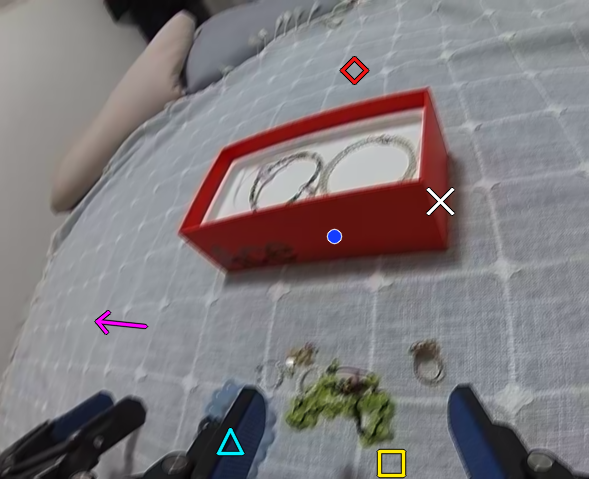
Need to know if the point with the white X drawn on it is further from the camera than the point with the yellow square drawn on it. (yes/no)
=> Yes
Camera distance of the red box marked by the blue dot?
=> About 21.0 cm from the camera.
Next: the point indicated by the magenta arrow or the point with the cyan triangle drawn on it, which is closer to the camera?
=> The point with the cyan triangle drawn on it, by the look of it.
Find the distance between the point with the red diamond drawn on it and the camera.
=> Somewhere near 41.9 cm.
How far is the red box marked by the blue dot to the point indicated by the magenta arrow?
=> Straight line: 35.5 cm.
